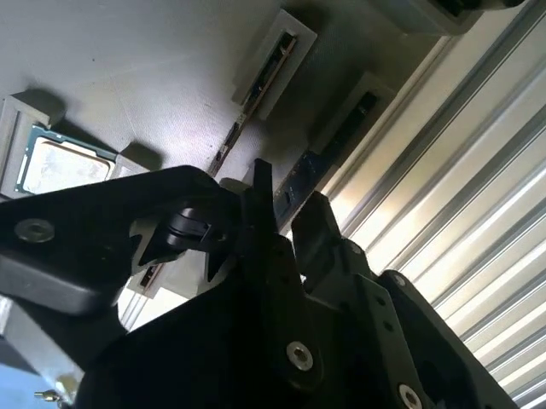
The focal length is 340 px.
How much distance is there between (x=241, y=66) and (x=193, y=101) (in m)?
0.026

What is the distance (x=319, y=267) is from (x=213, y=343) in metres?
0.056

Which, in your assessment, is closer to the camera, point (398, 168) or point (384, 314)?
point (384, 314)

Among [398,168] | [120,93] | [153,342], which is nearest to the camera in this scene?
[153,342]

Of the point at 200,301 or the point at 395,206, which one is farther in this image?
the point at 395,206

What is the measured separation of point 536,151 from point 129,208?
0.185 meters

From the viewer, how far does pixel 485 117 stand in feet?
0.511

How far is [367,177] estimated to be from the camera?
171 mm

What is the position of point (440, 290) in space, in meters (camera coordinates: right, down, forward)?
(0.104, 0.053, 0.206)

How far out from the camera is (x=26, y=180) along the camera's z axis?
0.500ft

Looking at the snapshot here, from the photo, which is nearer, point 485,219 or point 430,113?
point 430,113

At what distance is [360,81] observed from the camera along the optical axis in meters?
0.121

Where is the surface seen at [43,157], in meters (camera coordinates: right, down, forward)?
(-0.101, -0.021, 0.148)

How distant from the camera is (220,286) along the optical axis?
0.083 meters

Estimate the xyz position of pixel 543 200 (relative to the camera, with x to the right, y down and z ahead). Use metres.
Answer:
(0.143, -0.002, 0.176)

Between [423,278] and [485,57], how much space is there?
0.123 m

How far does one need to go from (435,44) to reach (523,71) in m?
0.044

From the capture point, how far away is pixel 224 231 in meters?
0.105

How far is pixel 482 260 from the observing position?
19.5cm

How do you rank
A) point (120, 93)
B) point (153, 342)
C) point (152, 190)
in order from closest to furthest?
point (153, 342), point (152, 190), point (120, 93)

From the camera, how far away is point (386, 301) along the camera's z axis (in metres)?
0.089

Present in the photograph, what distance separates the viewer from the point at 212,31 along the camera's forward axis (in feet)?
0.436

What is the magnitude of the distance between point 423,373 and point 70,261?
85 mm
